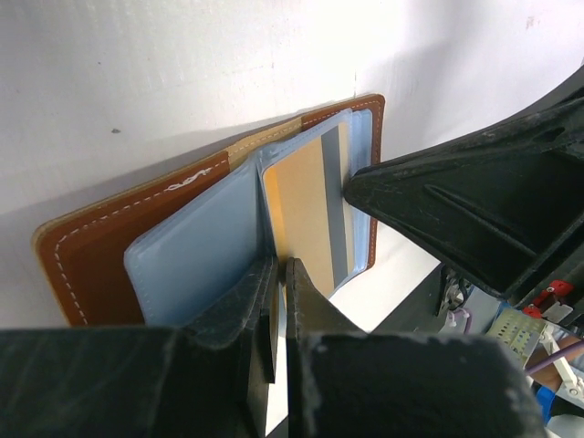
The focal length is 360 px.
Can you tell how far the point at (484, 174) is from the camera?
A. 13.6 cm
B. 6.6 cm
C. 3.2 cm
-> A.
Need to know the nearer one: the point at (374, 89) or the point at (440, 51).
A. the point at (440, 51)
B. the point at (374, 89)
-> B.
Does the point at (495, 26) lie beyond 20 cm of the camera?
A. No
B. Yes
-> B.
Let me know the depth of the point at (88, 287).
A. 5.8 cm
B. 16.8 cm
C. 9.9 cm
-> C.
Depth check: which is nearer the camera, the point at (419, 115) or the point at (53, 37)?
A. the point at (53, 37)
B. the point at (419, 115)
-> A.
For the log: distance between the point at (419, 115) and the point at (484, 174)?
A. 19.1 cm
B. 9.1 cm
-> B.
